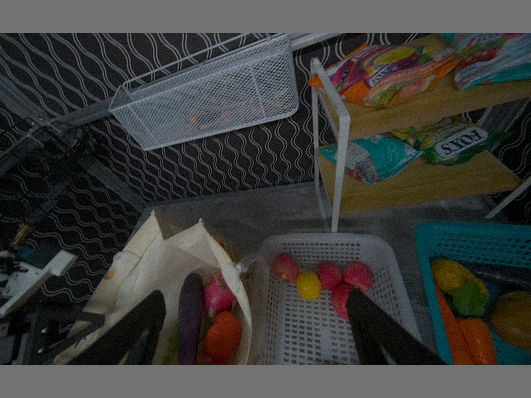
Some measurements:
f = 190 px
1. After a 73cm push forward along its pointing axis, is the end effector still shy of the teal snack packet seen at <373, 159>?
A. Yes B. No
B
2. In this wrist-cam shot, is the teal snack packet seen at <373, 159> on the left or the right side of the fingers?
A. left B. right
B
